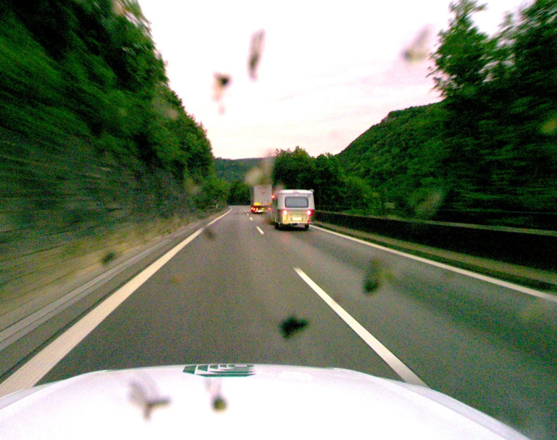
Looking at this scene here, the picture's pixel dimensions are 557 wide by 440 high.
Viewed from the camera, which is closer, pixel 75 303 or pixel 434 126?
pixel 75 303

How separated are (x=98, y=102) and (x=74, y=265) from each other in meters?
8.35

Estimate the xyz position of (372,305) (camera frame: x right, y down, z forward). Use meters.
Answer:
(1.31, 1.23, 6.68)

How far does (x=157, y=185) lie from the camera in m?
23.1

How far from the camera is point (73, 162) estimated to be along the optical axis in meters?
10.9

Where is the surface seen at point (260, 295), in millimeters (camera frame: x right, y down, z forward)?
(-355, 1215, 7210)

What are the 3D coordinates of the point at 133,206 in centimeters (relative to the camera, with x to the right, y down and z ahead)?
(-557, -51, 1575)

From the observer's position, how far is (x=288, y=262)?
37.0 feet

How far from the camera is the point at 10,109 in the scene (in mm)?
7794

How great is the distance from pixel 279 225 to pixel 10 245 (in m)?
19.1

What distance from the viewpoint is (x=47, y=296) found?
6798 mm

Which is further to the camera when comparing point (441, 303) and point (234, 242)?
point (234, 242)

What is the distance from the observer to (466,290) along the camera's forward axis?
8.04 meters

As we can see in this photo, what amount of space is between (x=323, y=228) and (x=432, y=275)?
53.9 feet

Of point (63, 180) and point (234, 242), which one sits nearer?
point (63, 180)

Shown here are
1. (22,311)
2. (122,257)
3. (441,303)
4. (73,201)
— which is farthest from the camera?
(122,257)

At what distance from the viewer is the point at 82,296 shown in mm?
6761

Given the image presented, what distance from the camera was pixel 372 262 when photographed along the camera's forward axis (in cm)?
1153

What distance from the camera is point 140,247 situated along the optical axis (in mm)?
14507

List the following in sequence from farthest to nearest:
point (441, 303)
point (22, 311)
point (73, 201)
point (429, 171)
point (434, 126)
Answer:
point (434, 126)
point (429, 171)
point (73, 201)
point (441, 303)
point (22, 311)

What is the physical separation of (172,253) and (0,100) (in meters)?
6.38

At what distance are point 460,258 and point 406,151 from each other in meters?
39.3

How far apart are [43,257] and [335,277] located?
5666mm
